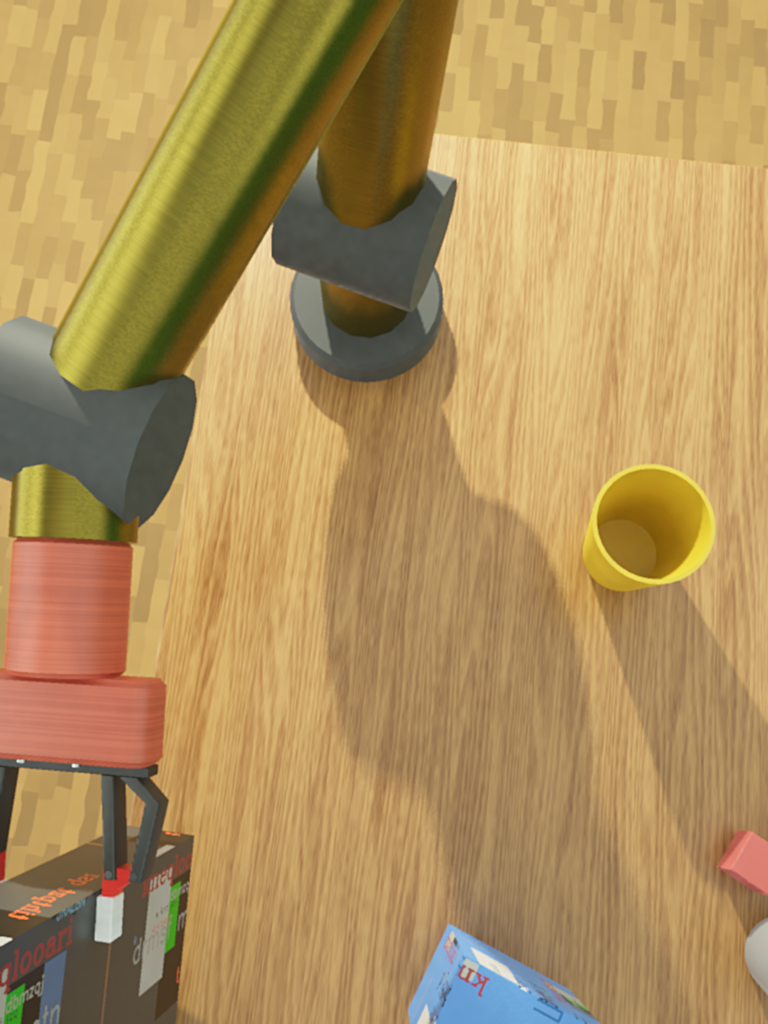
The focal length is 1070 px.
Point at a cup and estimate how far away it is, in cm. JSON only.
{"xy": [648, 529], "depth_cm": 85.4}
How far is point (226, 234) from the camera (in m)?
0.567
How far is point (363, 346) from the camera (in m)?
0.863
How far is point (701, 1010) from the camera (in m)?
0.776
